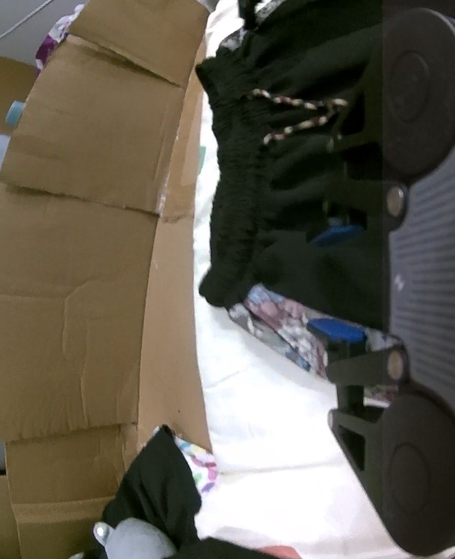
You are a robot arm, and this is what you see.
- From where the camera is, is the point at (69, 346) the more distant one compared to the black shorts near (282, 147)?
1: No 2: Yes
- 2
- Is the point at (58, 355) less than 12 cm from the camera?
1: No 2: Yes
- 1
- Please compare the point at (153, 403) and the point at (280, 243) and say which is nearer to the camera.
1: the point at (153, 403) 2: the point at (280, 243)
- 2
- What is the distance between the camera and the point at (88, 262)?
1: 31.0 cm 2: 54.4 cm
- 1
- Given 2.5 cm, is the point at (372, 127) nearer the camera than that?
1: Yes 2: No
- 2
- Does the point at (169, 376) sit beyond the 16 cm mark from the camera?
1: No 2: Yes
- 2
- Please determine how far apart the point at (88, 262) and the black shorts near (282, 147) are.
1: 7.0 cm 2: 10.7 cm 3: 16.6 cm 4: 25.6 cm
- 4
